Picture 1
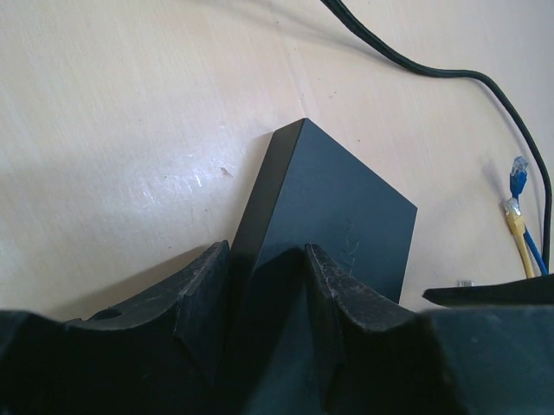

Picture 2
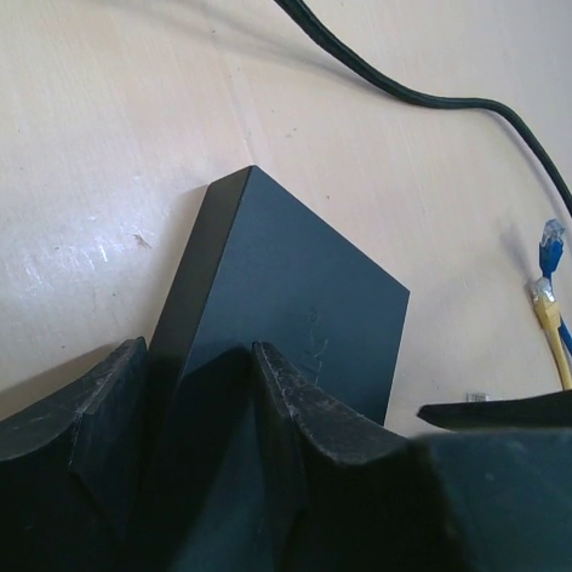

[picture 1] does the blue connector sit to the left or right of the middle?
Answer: right
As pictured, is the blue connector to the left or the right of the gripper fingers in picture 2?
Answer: right
